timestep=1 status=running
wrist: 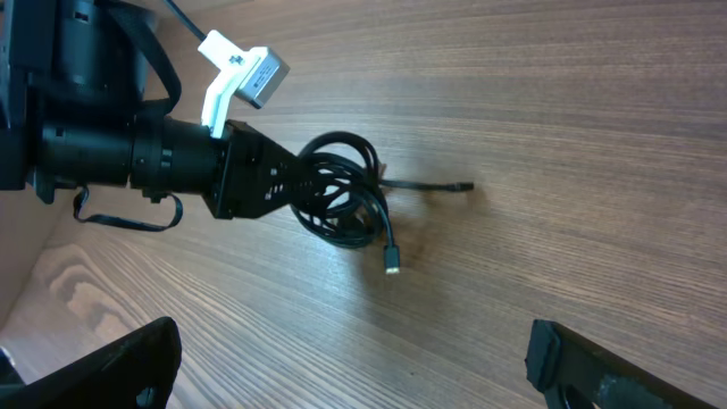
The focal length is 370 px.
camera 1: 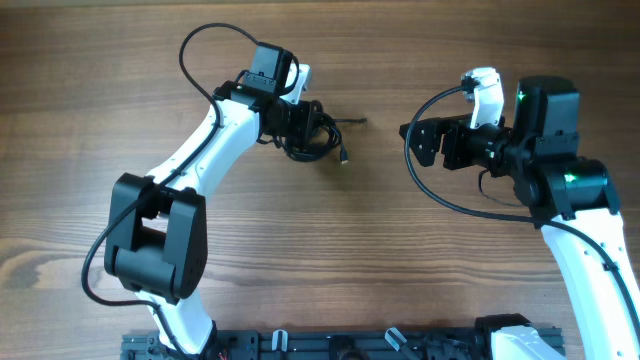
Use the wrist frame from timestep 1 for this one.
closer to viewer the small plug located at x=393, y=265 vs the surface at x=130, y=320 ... The small plug located at x=393, y=265
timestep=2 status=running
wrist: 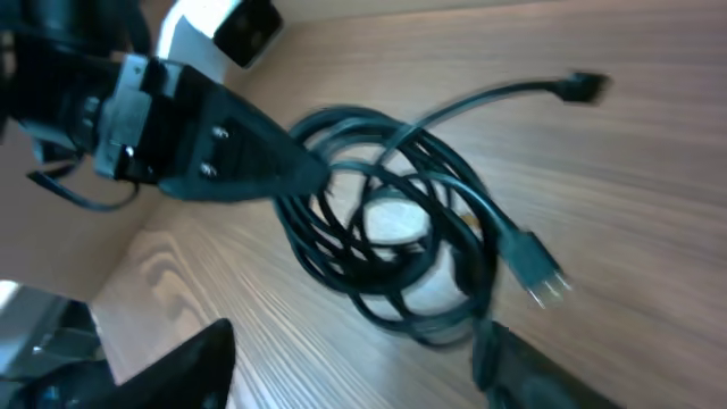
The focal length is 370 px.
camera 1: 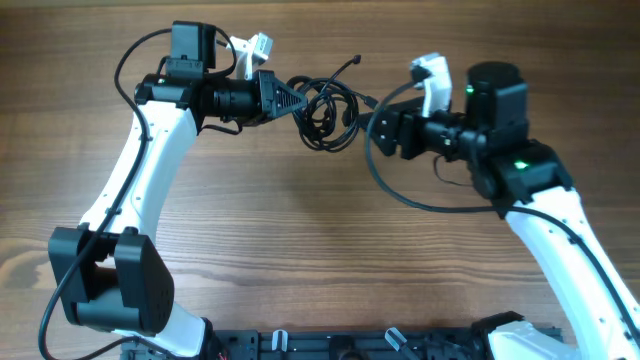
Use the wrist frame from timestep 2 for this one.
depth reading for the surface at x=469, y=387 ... 319 mm
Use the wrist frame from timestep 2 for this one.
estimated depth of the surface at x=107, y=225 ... 786 mm
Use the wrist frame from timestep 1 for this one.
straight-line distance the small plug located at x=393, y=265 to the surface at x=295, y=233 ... 150 mm
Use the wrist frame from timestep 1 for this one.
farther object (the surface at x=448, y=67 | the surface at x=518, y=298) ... The surface at x=448, y=67
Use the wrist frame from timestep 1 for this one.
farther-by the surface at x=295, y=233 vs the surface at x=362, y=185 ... 103 mm
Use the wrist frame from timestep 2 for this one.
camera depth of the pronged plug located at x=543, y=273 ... 145 mm
